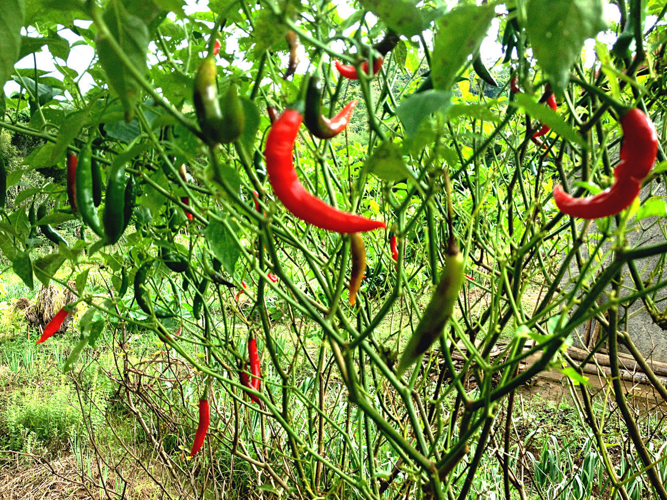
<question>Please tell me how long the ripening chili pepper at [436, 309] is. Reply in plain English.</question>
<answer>It's 0.07 meters long.</answer>
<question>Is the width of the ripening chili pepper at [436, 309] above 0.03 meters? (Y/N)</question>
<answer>N</answer>
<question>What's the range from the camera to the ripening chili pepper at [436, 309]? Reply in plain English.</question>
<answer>Around 0.39 meters.</answer>
